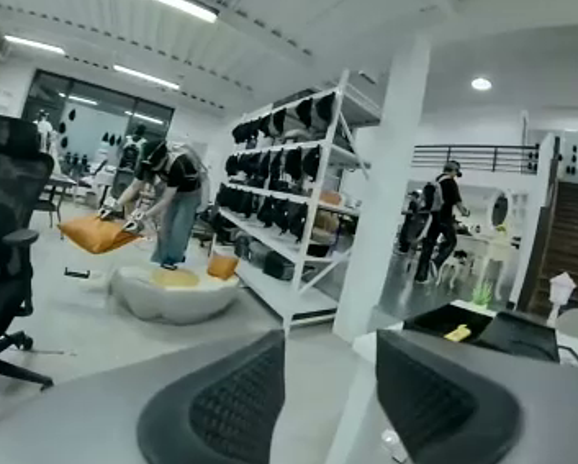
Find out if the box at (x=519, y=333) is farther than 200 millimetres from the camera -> yes
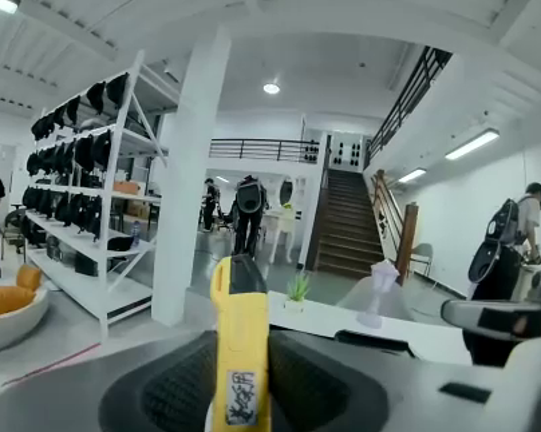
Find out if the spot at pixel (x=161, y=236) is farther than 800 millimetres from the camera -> yes
